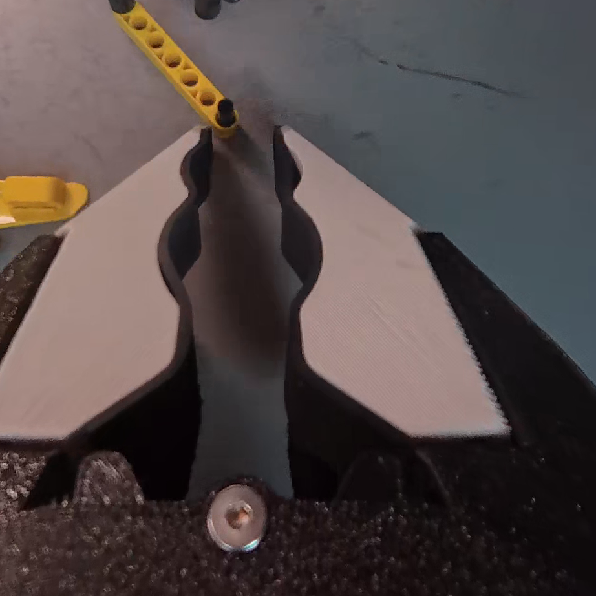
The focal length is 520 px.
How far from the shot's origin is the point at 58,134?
14.2cm

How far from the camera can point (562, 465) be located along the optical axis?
6.9 centimetres

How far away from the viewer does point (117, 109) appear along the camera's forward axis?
14.5 cm

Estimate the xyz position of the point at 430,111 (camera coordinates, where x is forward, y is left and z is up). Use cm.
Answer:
(15.9, -4.1, 6.0)

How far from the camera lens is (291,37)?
15.3cm

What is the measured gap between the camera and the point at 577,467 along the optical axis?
0.227 ft

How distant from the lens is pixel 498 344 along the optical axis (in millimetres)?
82

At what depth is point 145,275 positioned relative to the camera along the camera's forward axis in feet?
0.28

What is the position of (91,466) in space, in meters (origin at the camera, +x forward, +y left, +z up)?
(0.063, 0.024, -0.018)

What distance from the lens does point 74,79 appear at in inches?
5.64

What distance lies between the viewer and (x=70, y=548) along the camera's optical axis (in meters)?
0.05

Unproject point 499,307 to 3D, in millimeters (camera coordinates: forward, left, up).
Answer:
(86, -31, 0)
